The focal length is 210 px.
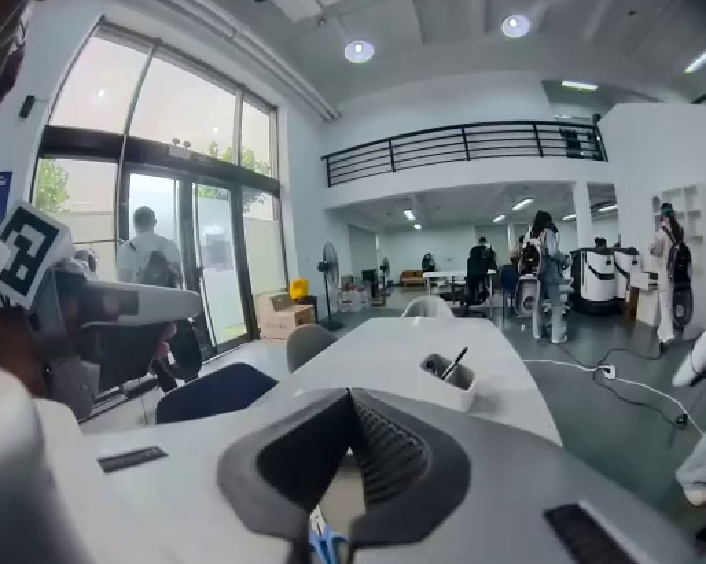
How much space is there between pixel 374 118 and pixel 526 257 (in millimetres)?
4104

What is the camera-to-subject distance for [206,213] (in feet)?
7.582

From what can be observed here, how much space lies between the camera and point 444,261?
6.875 m

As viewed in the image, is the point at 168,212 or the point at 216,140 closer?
the point at 168,212

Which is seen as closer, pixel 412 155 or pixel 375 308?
pixel 412 155

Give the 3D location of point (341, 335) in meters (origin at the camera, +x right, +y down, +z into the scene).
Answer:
(-0.173, 0.788, 2.965)

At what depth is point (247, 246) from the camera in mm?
2974

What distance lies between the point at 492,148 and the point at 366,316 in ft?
13.353

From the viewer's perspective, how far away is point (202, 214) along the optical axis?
88.58 inches

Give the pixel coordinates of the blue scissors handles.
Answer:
(327,548)

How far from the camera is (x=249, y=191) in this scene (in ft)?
9.823

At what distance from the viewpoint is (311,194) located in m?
3.977

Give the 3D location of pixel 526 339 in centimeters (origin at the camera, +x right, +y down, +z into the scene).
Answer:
(206.7, 67.3, 196.9)

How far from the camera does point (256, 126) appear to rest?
309.0 cm

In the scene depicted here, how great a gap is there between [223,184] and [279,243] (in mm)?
1408

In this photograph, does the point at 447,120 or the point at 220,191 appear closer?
the point at 220,191

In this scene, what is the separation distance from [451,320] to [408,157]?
3.916 meters

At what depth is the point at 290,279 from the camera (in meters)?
3.664
